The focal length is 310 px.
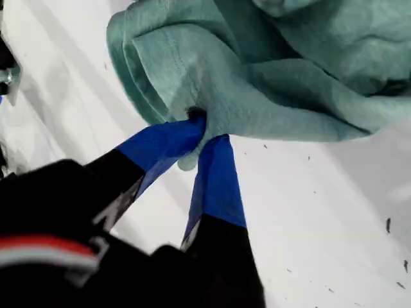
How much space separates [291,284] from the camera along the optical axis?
0.876 feet

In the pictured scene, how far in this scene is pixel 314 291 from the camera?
254 mm

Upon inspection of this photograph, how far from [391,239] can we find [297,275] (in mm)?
83

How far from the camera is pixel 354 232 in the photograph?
21.8 centimetres

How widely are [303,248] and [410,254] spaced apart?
2.83 inches

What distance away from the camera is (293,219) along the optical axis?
0.807 feet

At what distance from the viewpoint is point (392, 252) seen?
0.207 meters

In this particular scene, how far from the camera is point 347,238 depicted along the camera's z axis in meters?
0.223

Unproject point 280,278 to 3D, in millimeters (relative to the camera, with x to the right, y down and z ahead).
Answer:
(66, 108, 273)

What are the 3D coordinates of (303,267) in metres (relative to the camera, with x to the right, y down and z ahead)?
(0.080, 0.091, 0.254)

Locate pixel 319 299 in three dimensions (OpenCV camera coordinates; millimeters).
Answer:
(92, 116, 252)

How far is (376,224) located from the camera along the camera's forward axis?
0.207 m

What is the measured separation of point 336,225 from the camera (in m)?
0.225

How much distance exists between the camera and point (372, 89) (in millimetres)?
156

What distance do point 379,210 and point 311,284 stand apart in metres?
0.089
